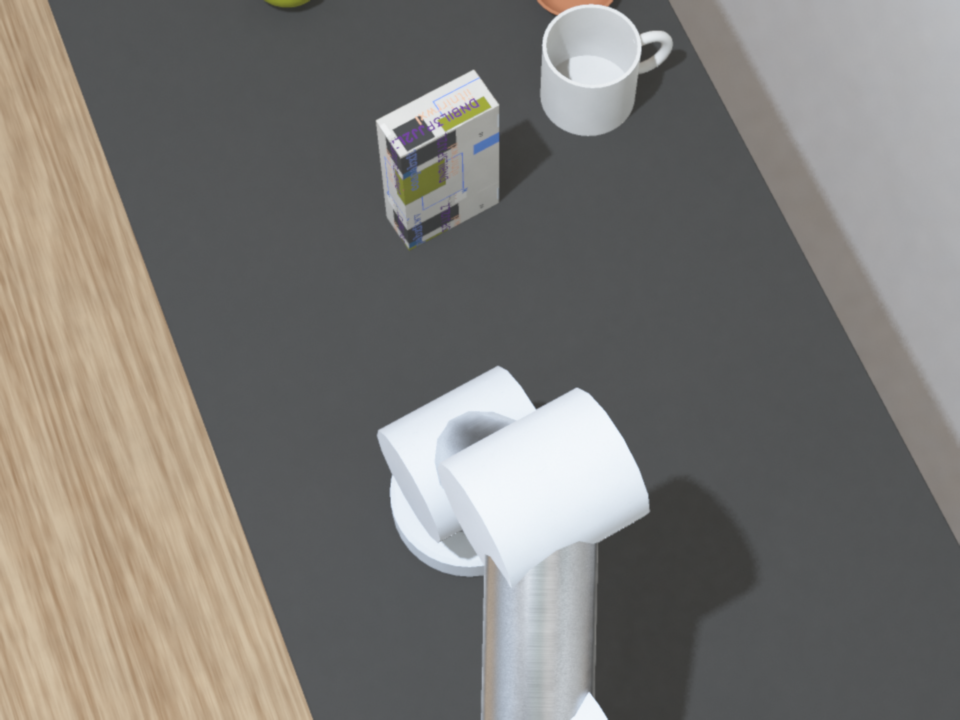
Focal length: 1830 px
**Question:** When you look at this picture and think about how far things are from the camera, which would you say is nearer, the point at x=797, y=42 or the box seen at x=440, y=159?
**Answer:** box seen at x=440, y=159

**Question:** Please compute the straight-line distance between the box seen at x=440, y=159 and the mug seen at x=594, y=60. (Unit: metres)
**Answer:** 0.26

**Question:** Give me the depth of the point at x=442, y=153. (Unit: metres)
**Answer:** 1.55

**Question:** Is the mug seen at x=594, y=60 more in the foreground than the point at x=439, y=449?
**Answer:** no

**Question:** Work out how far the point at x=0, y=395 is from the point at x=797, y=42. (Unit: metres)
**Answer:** 1.17

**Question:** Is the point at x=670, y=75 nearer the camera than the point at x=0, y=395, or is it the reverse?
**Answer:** point at x=670, y=75

